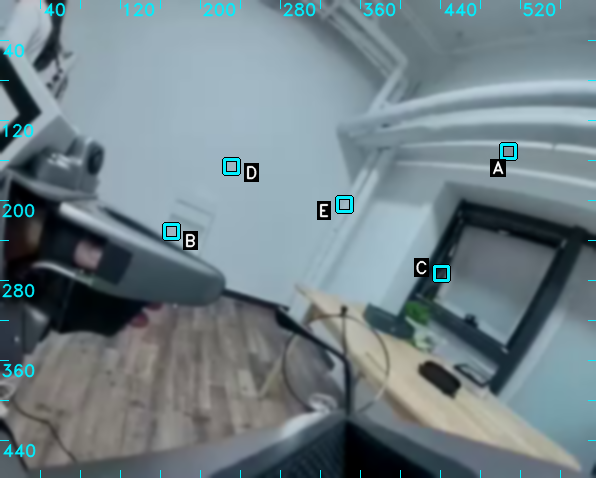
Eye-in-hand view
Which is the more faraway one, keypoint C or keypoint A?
Keypoint C
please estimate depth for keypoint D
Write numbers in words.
Two hundred twenty-six centimetres
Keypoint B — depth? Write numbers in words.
Two hundred twenty-one centimetres
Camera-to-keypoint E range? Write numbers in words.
Two hundred thirty-seven centimetres
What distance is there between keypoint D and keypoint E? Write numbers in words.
One hundred six centimetres
